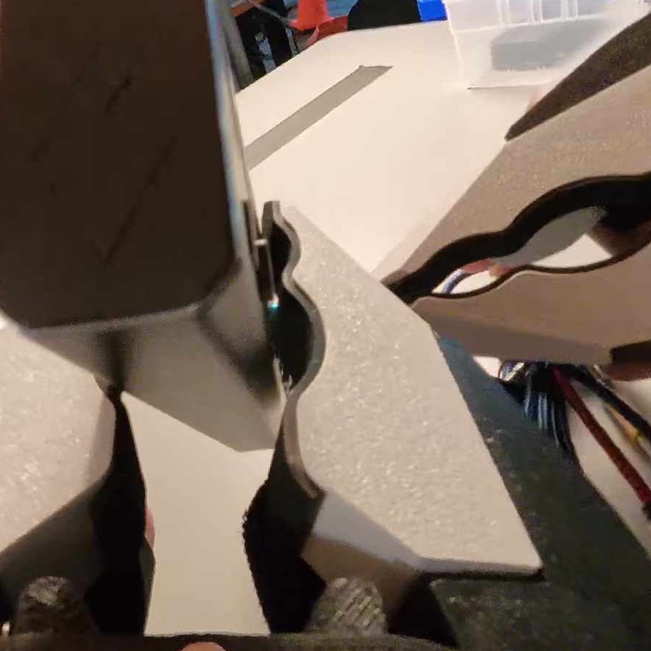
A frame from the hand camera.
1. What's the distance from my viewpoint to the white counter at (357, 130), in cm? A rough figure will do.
53
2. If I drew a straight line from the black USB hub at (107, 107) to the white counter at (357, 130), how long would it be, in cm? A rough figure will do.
50
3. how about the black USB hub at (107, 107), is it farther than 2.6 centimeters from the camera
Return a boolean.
true
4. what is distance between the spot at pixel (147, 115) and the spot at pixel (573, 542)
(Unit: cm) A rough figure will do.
7
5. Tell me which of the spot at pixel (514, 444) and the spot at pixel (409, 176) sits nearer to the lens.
spot at pixel (514, 444)
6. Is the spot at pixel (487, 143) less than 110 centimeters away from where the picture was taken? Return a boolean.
true
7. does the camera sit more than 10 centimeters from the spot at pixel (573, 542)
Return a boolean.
false
